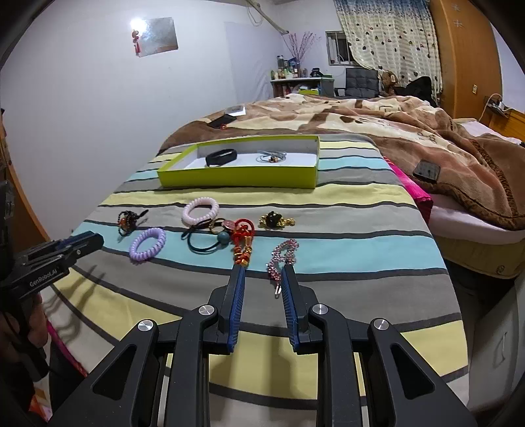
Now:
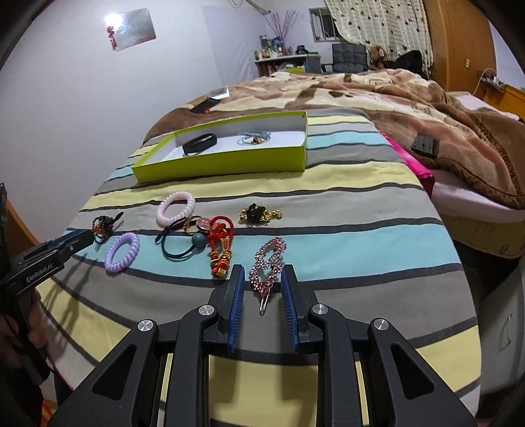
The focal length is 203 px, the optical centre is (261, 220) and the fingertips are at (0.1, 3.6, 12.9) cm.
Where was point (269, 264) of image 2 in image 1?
[284, 258]
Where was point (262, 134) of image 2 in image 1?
[278, 154]
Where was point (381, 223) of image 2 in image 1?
[377, 233]
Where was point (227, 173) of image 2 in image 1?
[247, 185]
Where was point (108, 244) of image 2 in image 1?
[132, 237]
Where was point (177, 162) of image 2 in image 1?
[200, 171]
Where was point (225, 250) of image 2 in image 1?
[247, 246]
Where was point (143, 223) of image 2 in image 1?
[168, 221]
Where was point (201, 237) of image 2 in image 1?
[226, 235]
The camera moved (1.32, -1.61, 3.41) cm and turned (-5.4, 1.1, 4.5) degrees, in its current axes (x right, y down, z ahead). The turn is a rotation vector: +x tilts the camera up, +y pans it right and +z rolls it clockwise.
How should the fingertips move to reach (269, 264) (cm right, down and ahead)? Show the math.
In image 1: (284, 258)
Lens distortion: small
Corrected for the turn = (284, 258) rotated by (5.4, -1.1, -4.5) degrees = (282, 237)
Shift in y = 237 - 264 = -27 px
Pixels from centre = 237 - 220 = 17 px
Depth = (focal length · move down - pixels from centre · move ahead) / shift = (203 · (-1.61) - 17 · 3.41) / (-27) = (-326.83 - 57.97) / (-27) = -384.8 / (-27) = 14.3 cm
Right of the camera = (x - centre x) · depth / focal length = (269 - 261) · 14.3 / 203 = 0.6 cm
Down from the camera = (y - centre y) · depth / focal length = (264 - 220) · 14.3 / 203 = 3.1 cm
From the fingertips = (right, down, depth) - fingertips = (0.6, 3.1, 14.3) - (0.1, 3.6, 12.9) = (0.5, -0.5, 1.4) cm
Is that point where the fingertips would close? maybe
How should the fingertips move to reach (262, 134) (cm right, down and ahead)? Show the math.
In image 1: (278, 154)
Lens distortion: small
Corrected for the turn = (278, 154) rotated by (5.4, -1.1, -4.5) degrees = (268, 131)
Shift in x = 268 - 262 = 6 px, too small to triangulate
Estimated depth ≈ 32.1 cm
Right of the camera ≈ 0.2 cm
Down from the camera ≈ -14.5 cm
From the fingertips = (right, down, depth) - fingertips = (0.2, -14.5, 32.1) - (0.1, 3.6, 12.9) = (0.1, -18.1, 19.2) cm
Is that point where the fingertips would close? no
